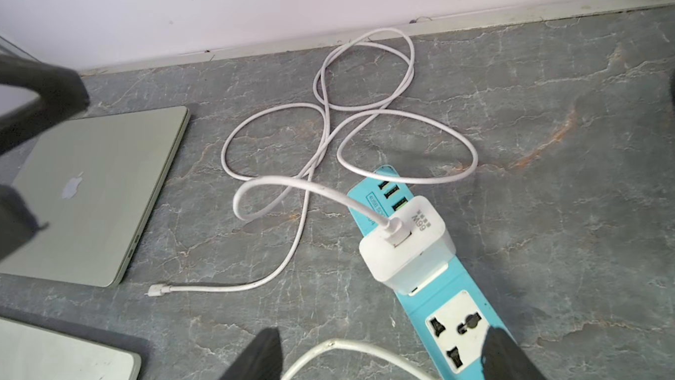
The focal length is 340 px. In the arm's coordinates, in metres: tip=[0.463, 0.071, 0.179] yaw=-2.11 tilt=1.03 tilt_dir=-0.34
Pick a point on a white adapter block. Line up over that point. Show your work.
White adapter block: pixel (403, 264)
Where the gripper would land: (448, 364)
Offset right in the picture ≈ -0.013 m
Offset up in the picture ≈ 0.045 m
Picture right, in the arm's axes = (cos(yaw), sin(yaw)) = (cos(-2.11), sin(-2.11)) = (-0.513, -0.858)
Picture up, in the arm's axes = (-sin(yaw), cos(yaw)) = (0.858, -0.513)
Move = offset right × picture right + offset up × picture up = -0.013 × (-0.513, -0.858) + 0.045 × (0.858, -0.513) = (0.045, -0.012) m
Goal = tip + move = (0.463, 0.071) + (0.045, -0.012) = (0.508, 0.059) m
Length of the move = √(0.045² + (-0.012)²) = 0.047 m
Lined up to begin with (within 0.02 m)? 0.047 ≥ 0.02, so no
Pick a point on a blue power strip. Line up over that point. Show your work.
Blue power strip: pixel (423, 303)
Where the gripper would land: (448, 364)
Offset right in the picture ≈ -0.013 m
Offset up in the picture ≈ 0.033 m
Picture right, in the arm's axes = (cos(yaw), sin(yaw)) = (cos(-2.11), sin(-2.11)) = (-0.513, -0.858)
Picture up, in the arm's axes = (-sin(yaw), cos(yaw)) = (0.858, -0.513)
Move = offset right × picture right + offset up × picture up = -0.013 × (-0.513, -0.858) + 0.033 × (0.858, -0.513) = (0.035, -0.006) m
Goal = tip + move = (0.463, 0.071) + (0.035, -0.006) = (0.498, 0.065) m
Length of the move = √(0.035² + (-0.006)²) = 0.036 m
Lined up to begin with (within 0.02 m)? 0.036 ≥ 0.02, so no
